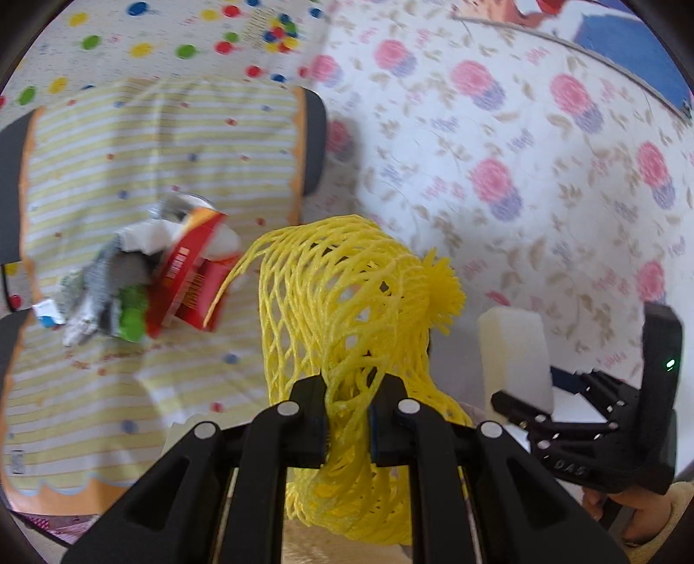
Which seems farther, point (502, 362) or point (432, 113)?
point (432, 113)

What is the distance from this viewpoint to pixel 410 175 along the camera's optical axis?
2.138ft

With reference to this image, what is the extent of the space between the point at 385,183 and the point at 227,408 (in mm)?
683

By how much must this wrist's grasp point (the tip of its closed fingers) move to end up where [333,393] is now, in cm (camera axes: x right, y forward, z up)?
(-0.4, -4.7, 0.2)

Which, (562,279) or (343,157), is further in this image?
(343,157)

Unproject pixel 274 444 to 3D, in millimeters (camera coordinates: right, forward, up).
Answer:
(-19, 60, -40)

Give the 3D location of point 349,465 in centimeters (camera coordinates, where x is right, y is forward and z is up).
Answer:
(0.1, 7.6, -5.8)

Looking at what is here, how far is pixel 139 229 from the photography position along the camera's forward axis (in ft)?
0.825

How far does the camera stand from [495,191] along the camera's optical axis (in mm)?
530

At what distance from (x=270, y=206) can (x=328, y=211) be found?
39.1 cm

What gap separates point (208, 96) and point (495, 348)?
56.7 cm

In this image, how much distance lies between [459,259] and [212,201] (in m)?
0.587

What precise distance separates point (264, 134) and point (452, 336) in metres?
0.699

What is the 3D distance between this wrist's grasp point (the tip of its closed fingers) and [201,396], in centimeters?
16.9

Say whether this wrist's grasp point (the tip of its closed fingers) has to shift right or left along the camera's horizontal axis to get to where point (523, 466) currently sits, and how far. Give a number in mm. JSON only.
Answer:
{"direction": "right", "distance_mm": 46}

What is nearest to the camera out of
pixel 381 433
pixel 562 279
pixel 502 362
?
pixel 381 433

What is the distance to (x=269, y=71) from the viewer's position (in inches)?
22.08

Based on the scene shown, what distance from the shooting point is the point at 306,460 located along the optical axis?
64 millimetres

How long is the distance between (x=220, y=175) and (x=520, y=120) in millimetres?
654

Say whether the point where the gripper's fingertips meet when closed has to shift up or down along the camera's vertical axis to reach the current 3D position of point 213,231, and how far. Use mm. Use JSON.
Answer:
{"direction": "up", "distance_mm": 102}

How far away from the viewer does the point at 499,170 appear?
503 mm

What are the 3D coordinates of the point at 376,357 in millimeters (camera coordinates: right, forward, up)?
(10, 90, -22)

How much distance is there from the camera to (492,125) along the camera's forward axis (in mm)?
469

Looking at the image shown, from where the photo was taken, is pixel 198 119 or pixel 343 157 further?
pixel 343 157

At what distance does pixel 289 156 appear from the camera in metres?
0.479

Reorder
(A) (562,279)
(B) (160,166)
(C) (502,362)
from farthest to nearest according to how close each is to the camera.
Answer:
(A) (562,279), (B) (160,166), (C) (502,362)

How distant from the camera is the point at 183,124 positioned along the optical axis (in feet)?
1.070
